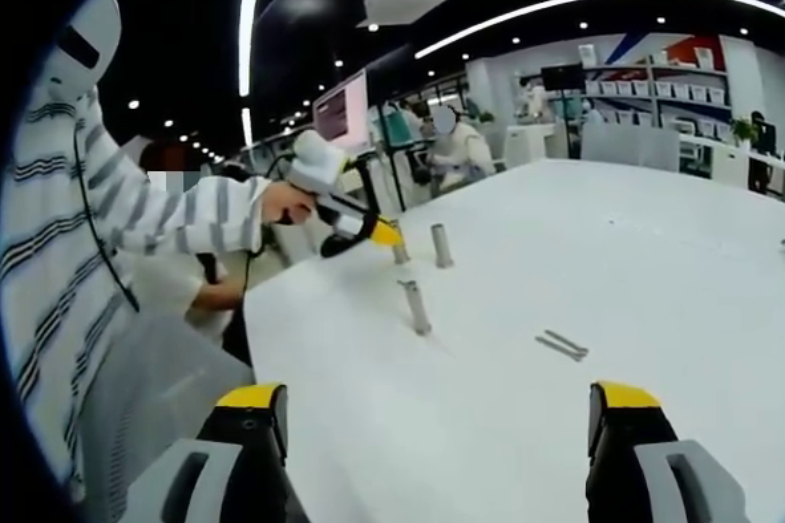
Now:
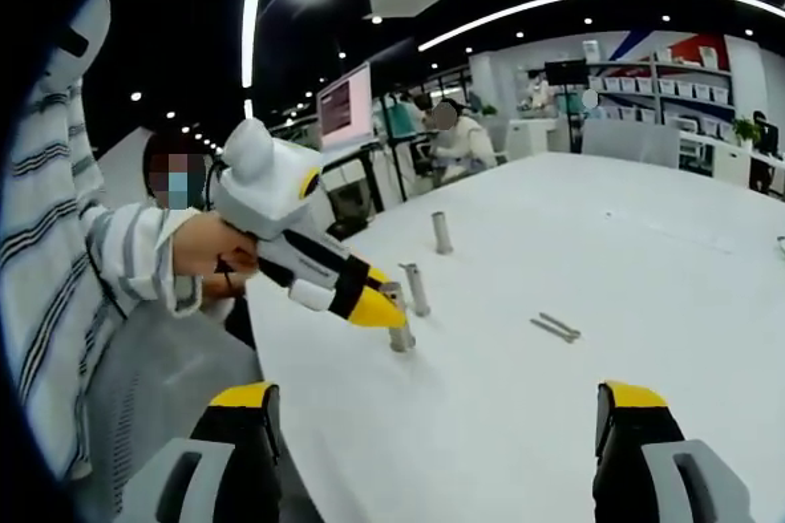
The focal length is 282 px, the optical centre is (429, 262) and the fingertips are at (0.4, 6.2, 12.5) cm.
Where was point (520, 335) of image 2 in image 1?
[524, 352]
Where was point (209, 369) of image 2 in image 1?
[204, 384]
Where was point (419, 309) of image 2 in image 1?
[419, 327]
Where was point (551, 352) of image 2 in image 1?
[557, 371]
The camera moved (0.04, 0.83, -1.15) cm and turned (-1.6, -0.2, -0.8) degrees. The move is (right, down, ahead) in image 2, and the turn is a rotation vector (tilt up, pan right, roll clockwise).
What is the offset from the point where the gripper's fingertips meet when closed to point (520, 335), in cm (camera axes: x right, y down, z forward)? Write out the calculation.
Match in image 1: (524, 352)
Lens distortion: too large to triangulate
Depth by eye ~ 26.2 cm
Right of the camera ~ 8.9 cm
Down from the camera ~ 7.1 cm
From the fingertips = (right, down, depth) - fingertips = (8.9, 7.1, 26.2) - (0.4, 6.2, 12.5) = (8.5, 0.9, 13.7) cm
Would closing now pinch that exact spot? no
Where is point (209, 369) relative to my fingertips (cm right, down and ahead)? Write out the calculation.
Match in image 1: (204, 384)
Lens distortion: too large to triangulate
Depth by eye ~ 21.5 cm
Right of the camera ~ -23.5 cm
Down from the camera ~ 11.4 cm
From the fingertips = (right, down, depth) - fingertips = (-23.5, 11.4, 21.5) - (0.4, 6.2, 12.5) = (-23.9, 5.2, 9.0) cm
Would closing now pinch that exact spot? no
